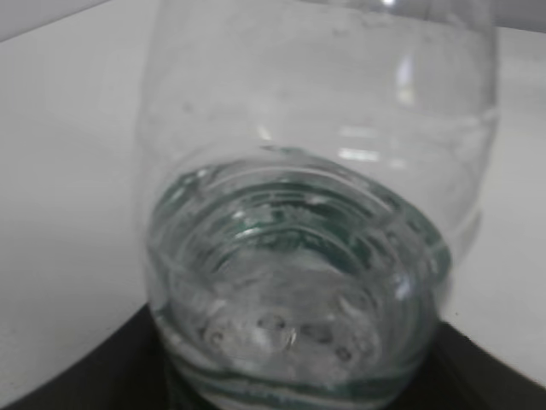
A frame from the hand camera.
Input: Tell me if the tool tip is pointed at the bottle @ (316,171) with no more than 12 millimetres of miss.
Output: no
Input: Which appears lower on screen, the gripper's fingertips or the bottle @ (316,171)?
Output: the gripper's fingertips
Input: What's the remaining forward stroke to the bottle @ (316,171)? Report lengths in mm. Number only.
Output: 158
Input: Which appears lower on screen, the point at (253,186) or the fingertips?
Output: the fingertips
